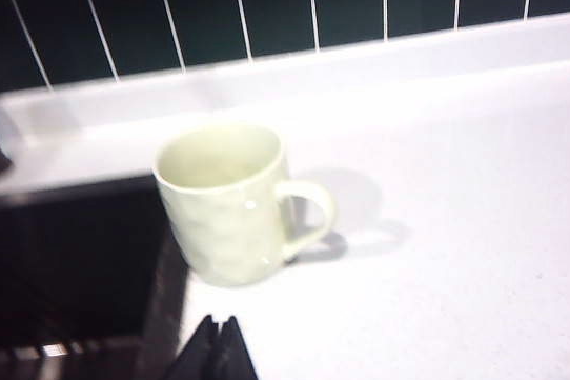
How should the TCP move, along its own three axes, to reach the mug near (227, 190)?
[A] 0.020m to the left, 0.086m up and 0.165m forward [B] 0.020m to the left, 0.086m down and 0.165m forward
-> B
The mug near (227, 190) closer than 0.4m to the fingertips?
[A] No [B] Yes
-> B
